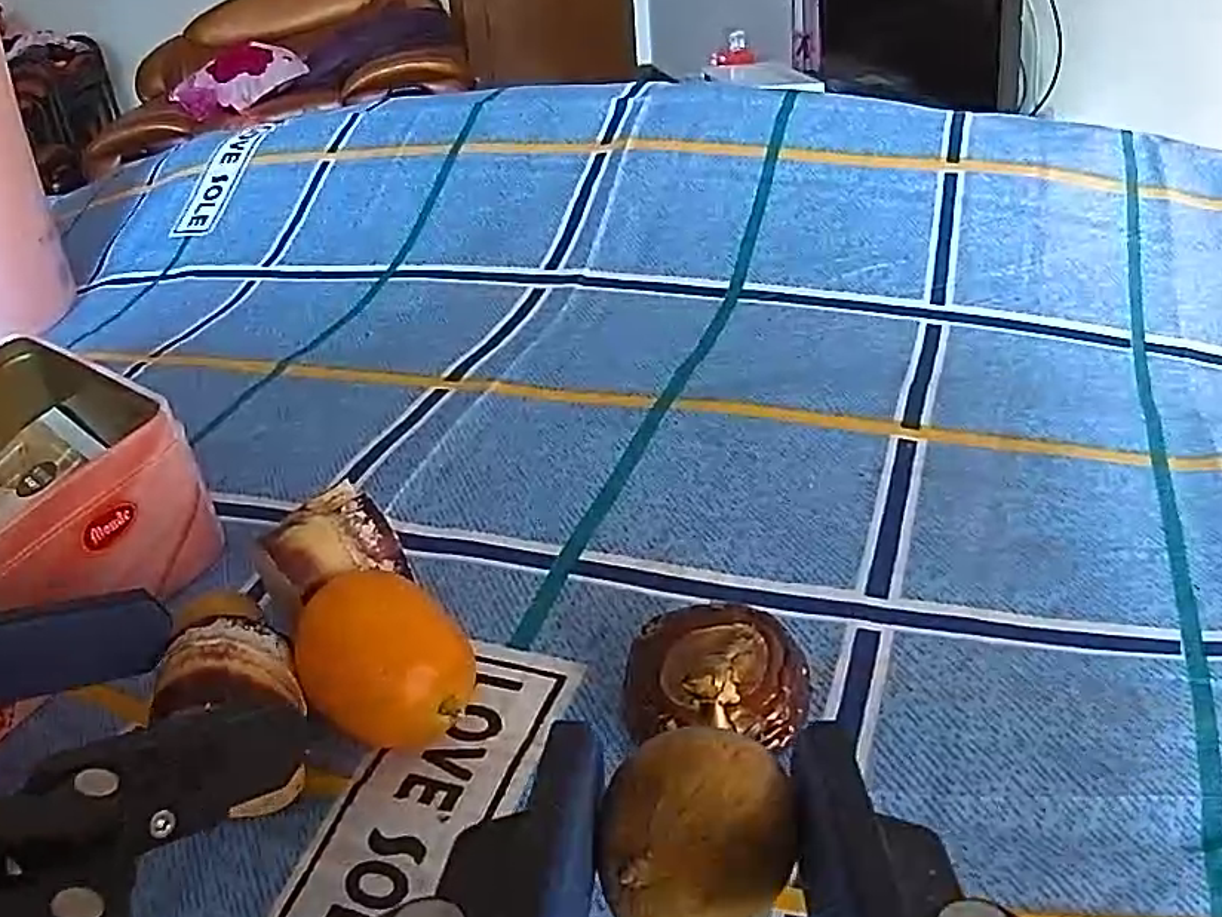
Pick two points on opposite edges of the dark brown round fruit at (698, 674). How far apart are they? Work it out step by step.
Real span ≈ 3.7 cm
Edges: (624, 669), (811, 683)
Apparent span = √((811 − 624)² + (683 − 669)²) = 188 px
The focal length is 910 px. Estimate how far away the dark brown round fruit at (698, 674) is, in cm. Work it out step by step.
Depth = focal length × real span ÷ apparent span = 910 × 3.7 ÷ 188 = 17.9 cm
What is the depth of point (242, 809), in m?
0.165
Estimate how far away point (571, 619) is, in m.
0.215
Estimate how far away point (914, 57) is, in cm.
162.6
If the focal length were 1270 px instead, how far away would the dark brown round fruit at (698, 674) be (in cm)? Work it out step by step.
Depth = focal length × real span ÷ apparent span = 1270 × 3.7 ÷ 188 = 25.0 cm
